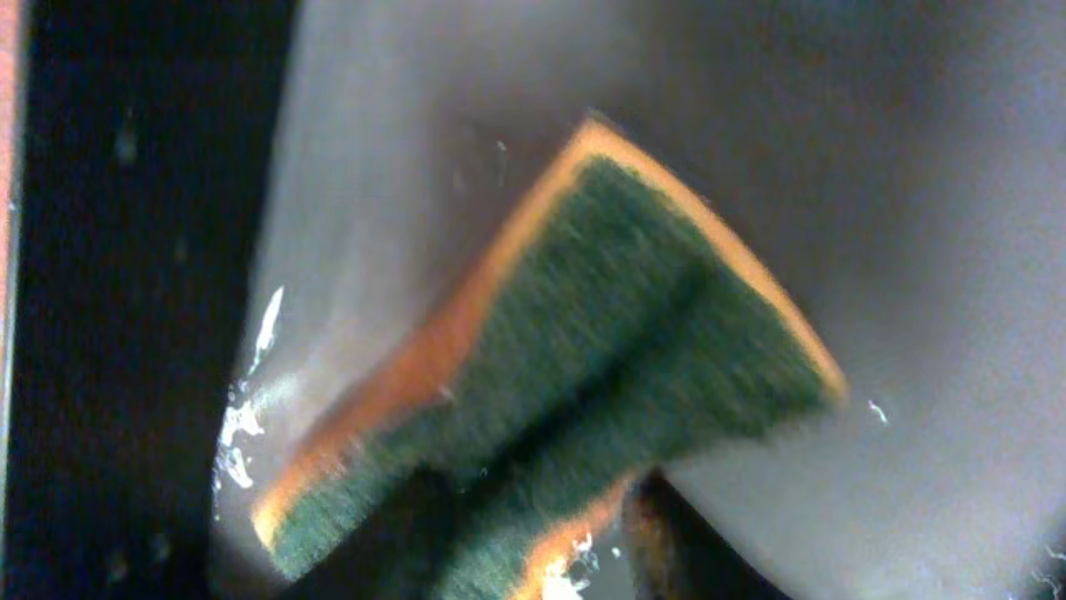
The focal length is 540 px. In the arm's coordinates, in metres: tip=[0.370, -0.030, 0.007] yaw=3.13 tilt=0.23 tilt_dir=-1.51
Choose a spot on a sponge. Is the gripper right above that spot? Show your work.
Sponge: pixel (620, 349)
Going straight down, the gripper lands at: (535, 457)
Error right in the image: about 0.016 m
Error up in the image: about 0.022 m
Image right, in the arm's axes = (cos(yaw), sin(yaw)) = (cos(3.13), sin(3.13)) = (-1.000, 0.012)
Image up, in the arm's axes = (-sin(yaw), cos(yaw)) = (-0.012, -1.000)
Move = error right * image right + error up * image up = 0.016 * (-1.000, 0.012) + 0.022 * (-0.012, -1.000) = (-0.016, -0.022) m
Goal = tip + move = (0.370, -0.030) + (-0.016, -0.022) = (0.354, -0.052) m
Length of the move = sqrt((-0.016)^2 + (-0.022)^2) = 0.027 m
Lined up (within 0.02 m)? 0.027 >= 0.02, so no
